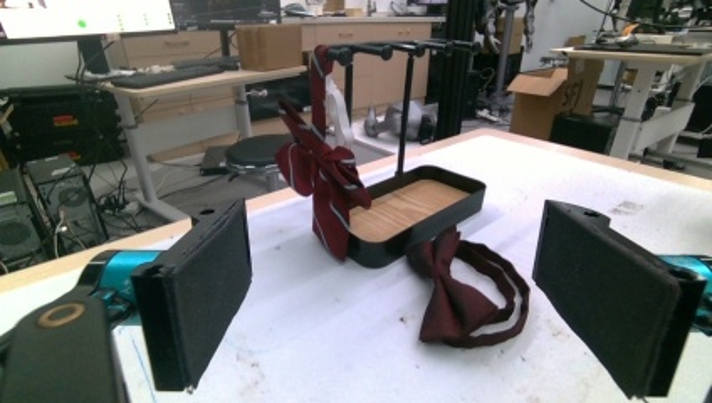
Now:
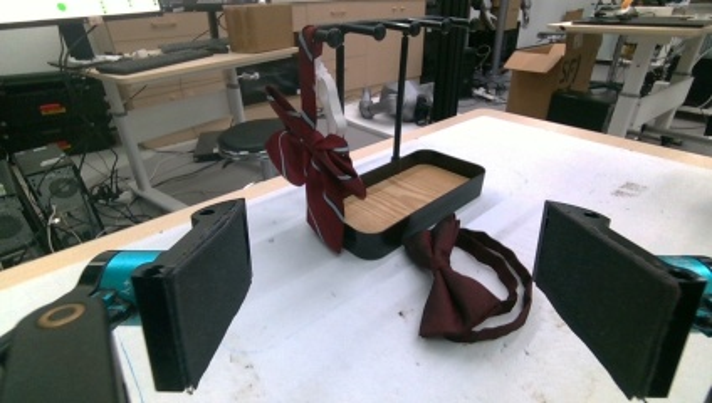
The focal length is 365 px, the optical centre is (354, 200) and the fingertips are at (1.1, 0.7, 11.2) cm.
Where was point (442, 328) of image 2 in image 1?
[441, 332]
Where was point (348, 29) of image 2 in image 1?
[357, 49]
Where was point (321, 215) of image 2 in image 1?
[327, 224]
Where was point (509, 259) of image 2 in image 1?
[508, 270]
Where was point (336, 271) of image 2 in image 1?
[340, 278]
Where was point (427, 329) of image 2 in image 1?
[427, 334]
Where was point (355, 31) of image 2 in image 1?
[363, 51]
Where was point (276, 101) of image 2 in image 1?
[287, 114]
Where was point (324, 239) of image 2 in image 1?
[329, 247]
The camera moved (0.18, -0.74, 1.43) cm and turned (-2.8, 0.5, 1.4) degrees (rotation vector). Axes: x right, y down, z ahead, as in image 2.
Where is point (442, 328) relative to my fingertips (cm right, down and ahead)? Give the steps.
Match in image 1: (441, 332)
Lens distortion: small
With the camera's turn undone = (441, 332) rotated by (2.8, -0.5, -1.4) degrees = (439, 310)
Shift in y = 310 − 328 = -18 px
Pixels from centre = 310 − 200 = 110 px
Depth = (focal length × move down − pixels from centre × move ahead) ÷ shift = (365 × (-0.74) − 110 × 1.43) ÷ (-18) = (-270.1 − 157.3) ÷ (-18) = -427.4 ÷ (-18) = 23.7 cm
Right of the camera = (x − centre x) × depth ÷ focal length = (442 − 354) × 23.7 ÷ 365 = 5.7 cm
Down from the camera = (y − centre y) × depth ÷ focal length = (328 − 200) × 23.7 ÷ 365 = 8.3 cm
From the fingertips = (right, down, depth) − fingertips = (5.7, 8.3, 23.7) − (1.1, 0.7, 11.2) = (4.6, 7.6, 12.5) cm
Between the fingers? no
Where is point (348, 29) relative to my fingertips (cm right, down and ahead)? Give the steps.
Match in image 1: (357, 49)
Lens distortion: small
With the camera's turn undone = (357, 49) rotated by (2.8, -0.5, -1.4) degrees = (350, 28)
Shift in x = 350 − 348 = 2 px, too small to triangulate
Depth ≈ 31.2 cm
Right of the camera = (x − centre x) × depth ÷ focal length = (348 − 354) × 31.2 ÷ 365 = -0.5 cm
Down from the camera = (y − centre y) × depth ÷ focal length = (29 − 200) × 31.2 ÷ 365 = -14.6 cm
From the fingertips = (right, down, depth) − fingertips = (-0.5, -14.6, 31.2) − (1.1, 0.7, 11.2) = (-1.6, -15.3, 20.0) cm
Between the fingers? no
